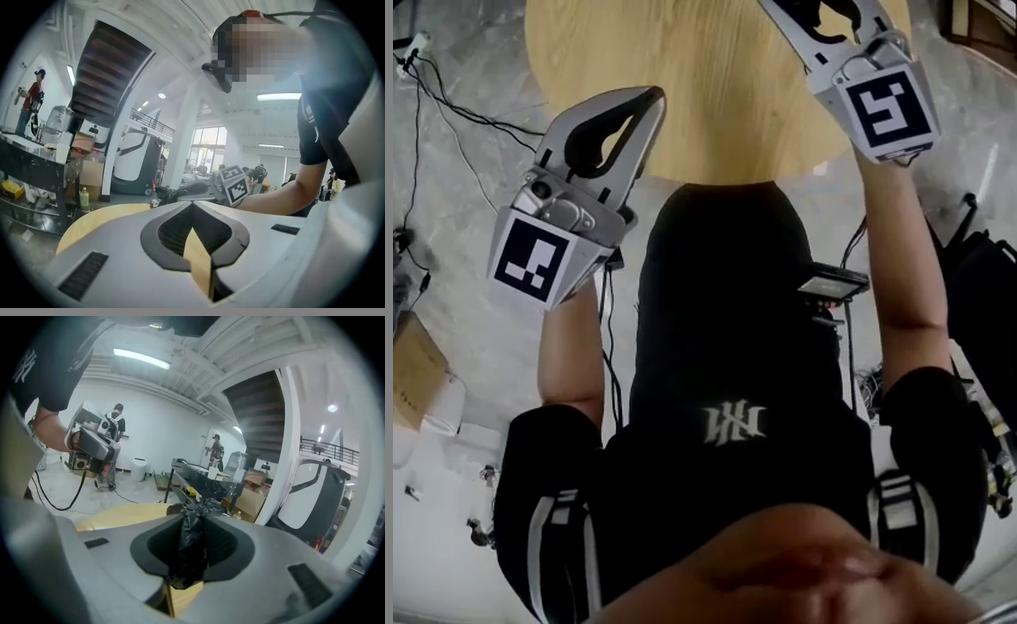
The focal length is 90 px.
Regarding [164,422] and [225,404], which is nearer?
[225,404]

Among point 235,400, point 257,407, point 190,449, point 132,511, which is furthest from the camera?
point 190,449

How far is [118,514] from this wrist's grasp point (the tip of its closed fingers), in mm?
310

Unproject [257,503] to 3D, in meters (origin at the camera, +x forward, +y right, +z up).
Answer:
(0.852, 0.727, -0.369)

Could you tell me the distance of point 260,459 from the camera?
1.504 meters

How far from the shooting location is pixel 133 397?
2011 mm

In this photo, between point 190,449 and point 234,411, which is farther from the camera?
point 190,449

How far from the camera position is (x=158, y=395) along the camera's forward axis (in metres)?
2.196

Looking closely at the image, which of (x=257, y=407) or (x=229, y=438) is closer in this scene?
(x=257, y=407)

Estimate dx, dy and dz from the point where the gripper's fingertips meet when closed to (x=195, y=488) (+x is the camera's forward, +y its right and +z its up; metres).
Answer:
(0.682, 0.040, -0.103)

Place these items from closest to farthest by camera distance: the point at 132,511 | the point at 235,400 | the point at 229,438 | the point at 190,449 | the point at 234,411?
the point at 132,511, the point at 235,400, the point at 234,411, the point at 190,449, the point at 229,438

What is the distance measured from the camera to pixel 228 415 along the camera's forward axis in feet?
8.798

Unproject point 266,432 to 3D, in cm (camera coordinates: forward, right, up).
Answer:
(181.8, 186.4, 92.5)

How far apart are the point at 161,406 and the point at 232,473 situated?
2808mm

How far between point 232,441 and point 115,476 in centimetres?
467.5

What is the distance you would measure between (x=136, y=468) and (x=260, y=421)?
324.5cm

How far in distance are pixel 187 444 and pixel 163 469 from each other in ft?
3.922

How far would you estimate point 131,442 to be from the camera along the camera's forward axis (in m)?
2.351

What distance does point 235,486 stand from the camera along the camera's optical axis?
2.623 feet

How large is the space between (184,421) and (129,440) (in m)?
1.818

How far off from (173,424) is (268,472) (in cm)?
281.3

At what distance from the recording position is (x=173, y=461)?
1.477m

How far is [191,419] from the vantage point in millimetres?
2971

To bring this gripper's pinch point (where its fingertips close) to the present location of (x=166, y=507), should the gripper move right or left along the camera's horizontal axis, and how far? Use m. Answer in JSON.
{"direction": "left", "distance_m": 0.107}

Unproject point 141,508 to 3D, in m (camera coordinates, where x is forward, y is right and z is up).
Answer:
(0.332, -0.204, -0.156)

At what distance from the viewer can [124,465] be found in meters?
2.401

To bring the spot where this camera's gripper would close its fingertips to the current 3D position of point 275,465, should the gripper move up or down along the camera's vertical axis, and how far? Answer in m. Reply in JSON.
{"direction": "up", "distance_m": 0.136}
